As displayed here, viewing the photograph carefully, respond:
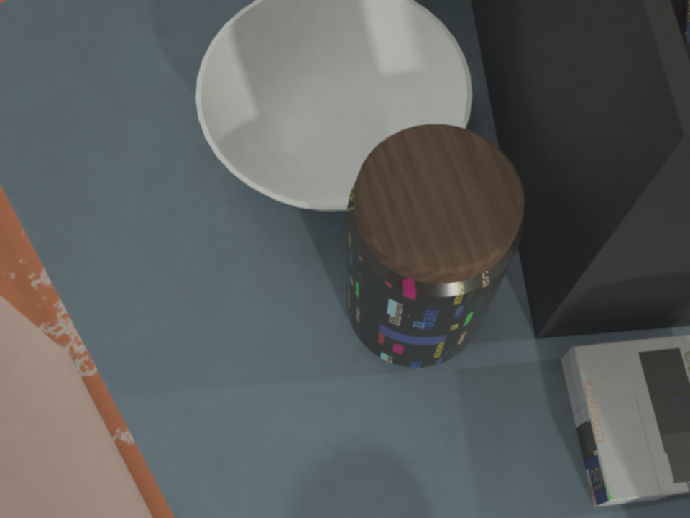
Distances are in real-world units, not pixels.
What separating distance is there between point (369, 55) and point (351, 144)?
6.7 centimetres

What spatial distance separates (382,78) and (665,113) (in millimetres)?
279

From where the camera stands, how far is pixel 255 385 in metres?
0.447

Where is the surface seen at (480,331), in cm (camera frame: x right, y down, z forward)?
(8.0, 4.3, 45.9)

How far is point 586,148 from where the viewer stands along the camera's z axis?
348 mm

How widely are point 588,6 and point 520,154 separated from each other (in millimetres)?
135

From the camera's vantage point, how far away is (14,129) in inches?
20.31

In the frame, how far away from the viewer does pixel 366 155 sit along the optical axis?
503 mm

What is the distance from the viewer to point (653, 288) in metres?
0.393

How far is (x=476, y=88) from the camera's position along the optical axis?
0.528 metres

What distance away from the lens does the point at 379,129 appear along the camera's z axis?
511mm

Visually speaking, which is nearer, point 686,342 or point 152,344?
point 686,342

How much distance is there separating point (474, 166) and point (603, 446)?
17.1 cm

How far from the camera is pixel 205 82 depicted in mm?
478

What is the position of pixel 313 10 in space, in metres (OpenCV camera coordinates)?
(-0.021, -0.165, 0.515)

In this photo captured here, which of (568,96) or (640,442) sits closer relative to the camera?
(568,96)
